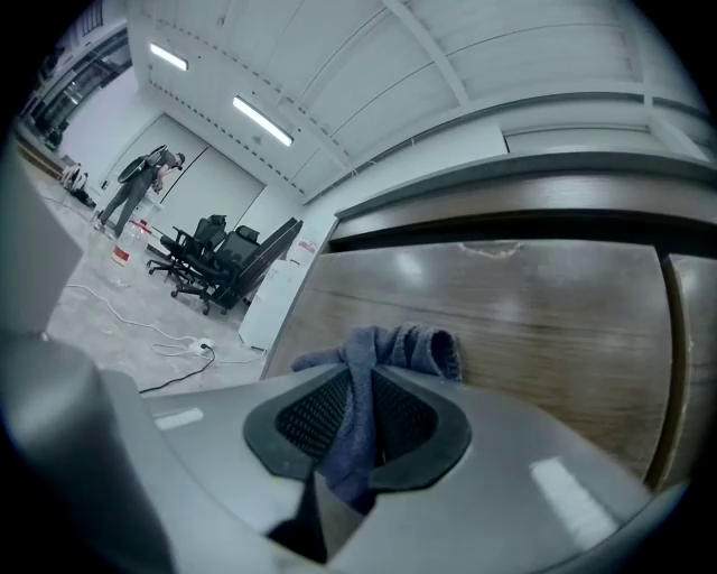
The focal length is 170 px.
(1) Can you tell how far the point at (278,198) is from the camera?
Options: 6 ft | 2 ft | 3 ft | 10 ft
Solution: 10 ft
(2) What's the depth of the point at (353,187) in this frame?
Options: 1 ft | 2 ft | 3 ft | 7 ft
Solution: 7 ft
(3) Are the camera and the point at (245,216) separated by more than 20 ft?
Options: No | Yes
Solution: No
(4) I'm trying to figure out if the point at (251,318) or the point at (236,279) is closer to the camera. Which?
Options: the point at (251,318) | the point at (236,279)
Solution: the point at (251,318)
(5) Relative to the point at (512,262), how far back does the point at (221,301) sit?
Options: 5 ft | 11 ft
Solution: 5 ft
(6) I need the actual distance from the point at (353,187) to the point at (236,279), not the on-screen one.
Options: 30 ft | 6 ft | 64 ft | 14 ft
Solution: 6 ft
